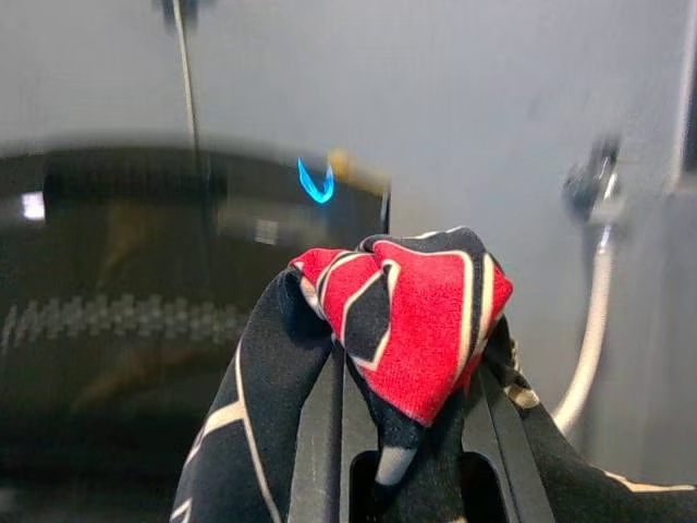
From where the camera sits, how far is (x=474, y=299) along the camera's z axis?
2.89 inches

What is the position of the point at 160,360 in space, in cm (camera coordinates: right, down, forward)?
(-16.8, 9.2, 39.2)

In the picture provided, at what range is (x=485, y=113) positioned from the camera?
46.9 cm

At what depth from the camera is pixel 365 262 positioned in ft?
0.284

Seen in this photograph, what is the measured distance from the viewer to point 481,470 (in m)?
0.069

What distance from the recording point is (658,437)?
0.478 m

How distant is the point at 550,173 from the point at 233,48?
367 mm

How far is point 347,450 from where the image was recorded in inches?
2.72

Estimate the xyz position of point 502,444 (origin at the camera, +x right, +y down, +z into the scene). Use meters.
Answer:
(0.025, 0.030, 0.070)

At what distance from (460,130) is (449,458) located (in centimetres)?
44.7

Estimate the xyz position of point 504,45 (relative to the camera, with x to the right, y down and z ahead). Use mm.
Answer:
(163, -221, 460)

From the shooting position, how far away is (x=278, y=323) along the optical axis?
0.096m

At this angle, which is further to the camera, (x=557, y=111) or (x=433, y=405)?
(x=557, y=111)

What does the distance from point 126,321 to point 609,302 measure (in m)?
0.486

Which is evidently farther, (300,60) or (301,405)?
(300,60)

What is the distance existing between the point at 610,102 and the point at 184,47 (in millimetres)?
458

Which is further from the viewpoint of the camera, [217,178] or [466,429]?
[217,178]

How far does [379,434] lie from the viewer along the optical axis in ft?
0.236

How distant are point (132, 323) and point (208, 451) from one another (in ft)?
1.158

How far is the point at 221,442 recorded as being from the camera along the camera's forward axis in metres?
0.082

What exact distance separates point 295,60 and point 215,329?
293mm
